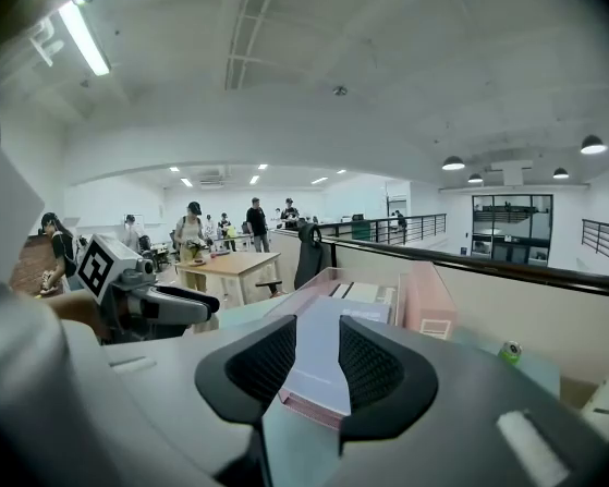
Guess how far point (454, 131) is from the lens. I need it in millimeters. The camera is separated from point (454, 131) by 2344 mm.
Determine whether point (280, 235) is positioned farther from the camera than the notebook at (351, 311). Yep.
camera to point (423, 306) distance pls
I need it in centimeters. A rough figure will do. In this image, the depth of point (423, 306) is roughly 20 cm.
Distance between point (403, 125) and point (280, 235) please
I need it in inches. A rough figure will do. The straight-line distance between point (403, 125) and point (280, 235) is 140 in.
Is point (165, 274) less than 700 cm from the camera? Yep.
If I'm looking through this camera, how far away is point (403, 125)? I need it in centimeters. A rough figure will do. From where the picture was taken, point (403, 125) is about 274 cm away.
